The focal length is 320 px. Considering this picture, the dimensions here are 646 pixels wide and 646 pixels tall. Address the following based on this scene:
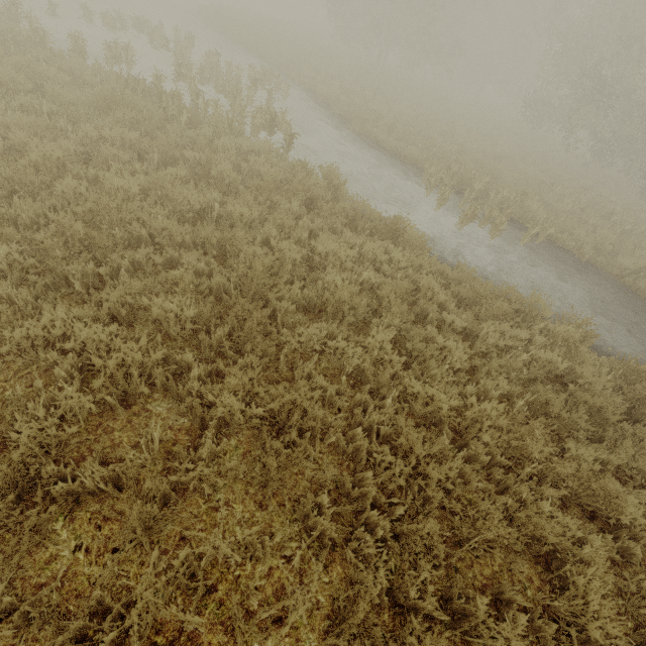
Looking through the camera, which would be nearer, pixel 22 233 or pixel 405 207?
pixel 22 233

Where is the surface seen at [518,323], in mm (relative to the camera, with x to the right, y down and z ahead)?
(3869, 10, 6398)

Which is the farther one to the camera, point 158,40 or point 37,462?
point 158,40

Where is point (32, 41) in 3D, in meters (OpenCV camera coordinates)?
(-7.88, -7.63, 8.77)

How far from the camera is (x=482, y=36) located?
33.1 m

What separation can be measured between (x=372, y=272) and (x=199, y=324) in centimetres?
311

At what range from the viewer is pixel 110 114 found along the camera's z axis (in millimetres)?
6723

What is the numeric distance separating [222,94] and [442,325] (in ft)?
39.3

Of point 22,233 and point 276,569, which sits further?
point 22,233

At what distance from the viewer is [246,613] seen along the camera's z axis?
8.37 ft

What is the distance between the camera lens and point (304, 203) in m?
7.30

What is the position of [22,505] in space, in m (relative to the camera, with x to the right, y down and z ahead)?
(-2.34, 1.42, 2.51)

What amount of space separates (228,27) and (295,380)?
2708cm

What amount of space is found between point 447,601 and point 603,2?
1184 inches

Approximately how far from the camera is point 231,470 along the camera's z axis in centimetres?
316

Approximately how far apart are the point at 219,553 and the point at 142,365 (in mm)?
1990

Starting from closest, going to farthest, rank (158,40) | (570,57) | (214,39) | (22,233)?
(22,233) < (158,40) < (214,39) < (570,57)

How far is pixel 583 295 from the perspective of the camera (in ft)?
28.5

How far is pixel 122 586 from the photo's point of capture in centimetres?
246

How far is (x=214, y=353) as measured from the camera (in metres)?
4.11

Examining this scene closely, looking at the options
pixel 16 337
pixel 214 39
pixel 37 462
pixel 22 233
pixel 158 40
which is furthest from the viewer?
pixel 214 39

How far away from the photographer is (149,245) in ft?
15.1

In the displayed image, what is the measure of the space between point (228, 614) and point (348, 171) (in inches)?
422
